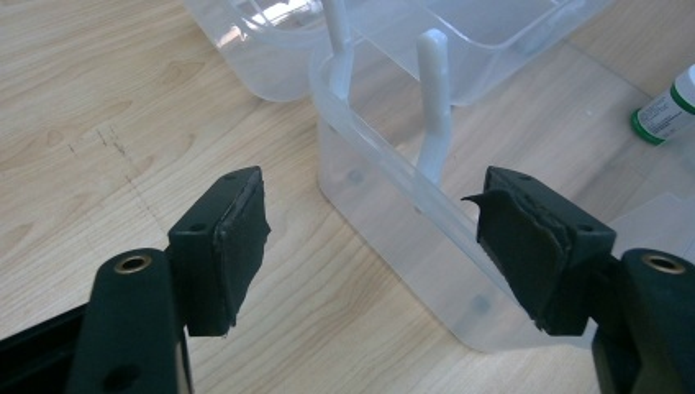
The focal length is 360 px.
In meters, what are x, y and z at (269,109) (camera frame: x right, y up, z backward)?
(-0.063, 0.071, -0.287)

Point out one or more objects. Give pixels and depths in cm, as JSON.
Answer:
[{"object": "green cap", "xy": [667, 110], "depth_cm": 28.3}]

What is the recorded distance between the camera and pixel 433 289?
0.214m

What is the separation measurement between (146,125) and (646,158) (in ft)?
1.333

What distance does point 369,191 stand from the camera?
20.2cm

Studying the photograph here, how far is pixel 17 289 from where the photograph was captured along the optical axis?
0.685 ft

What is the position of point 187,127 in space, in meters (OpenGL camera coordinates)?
(-0.123, 0.054, -0.273)

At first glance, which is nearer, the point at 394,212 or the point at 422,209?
the point at 422,209

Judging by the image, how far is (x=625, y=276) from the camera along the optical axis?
2.56 inches

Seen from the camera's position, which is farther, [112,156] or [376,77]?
[376,77]

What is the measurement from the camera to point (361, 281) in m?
0.228

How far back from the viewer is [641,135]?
304 mm

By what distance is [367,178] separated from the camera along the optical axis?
0.194 meters

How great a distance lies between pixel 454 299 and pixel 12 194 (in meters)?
0.294

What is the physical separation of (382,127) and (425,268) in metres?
0.127

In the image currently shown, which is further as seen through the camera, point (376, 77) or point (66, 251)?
point (376, 77)

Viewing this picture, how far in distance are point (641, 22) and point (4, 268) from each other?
607 millimetres

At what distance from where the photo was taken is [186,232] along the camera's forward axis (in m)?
0.071
